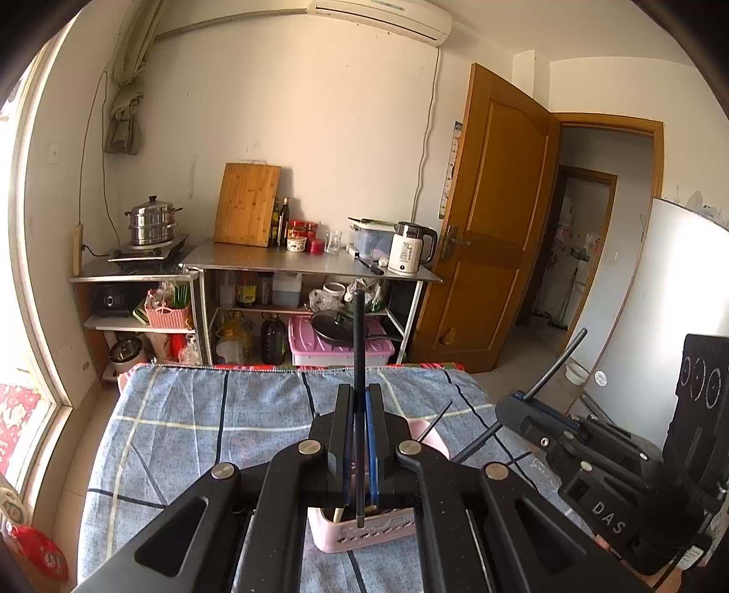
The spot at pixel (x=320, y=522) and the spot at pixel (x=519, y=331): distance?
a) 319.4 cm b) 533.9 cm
a)
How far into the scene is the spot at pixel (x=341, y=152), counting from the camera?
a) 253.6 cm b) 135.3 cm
b)
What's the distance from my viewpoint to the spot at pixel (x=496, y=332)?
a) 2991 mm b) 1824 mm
b)
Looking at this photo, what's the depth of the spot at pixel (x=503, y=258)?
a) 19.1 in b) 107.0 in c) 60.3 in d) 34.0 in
c)
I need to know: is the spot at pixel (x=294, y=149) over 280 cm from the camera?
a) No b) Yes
a)
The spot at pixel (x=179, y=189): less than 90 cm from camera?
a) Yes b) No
b)
